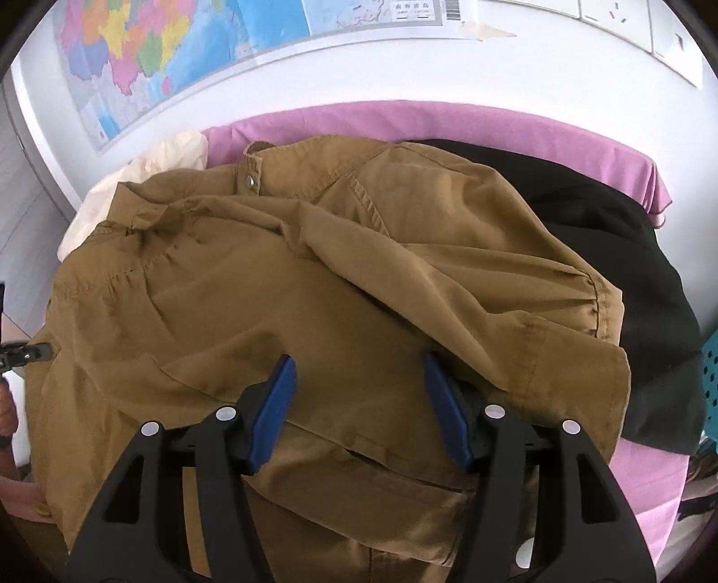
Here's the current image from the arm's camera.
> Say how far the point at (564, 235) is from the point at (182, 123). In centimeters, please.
54.2 centimeters
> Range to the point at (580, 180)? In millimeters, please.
151 millimeters
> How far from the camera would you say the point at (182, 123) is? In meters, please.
0.342 meters
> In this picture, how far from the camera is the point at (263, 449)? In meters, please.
0.069 meters
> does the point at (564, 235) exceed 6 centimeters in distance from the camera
yes
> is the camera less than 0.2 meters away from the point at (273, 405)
yes
